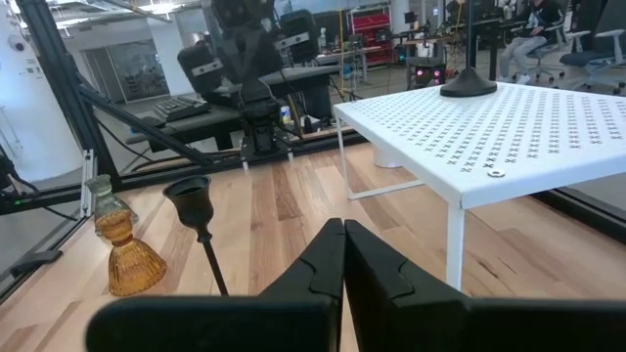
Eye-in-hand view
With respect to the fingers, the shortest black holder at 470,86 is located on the right.
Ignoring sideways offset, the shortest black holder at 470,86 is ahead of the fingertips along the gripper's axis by twelve inches.
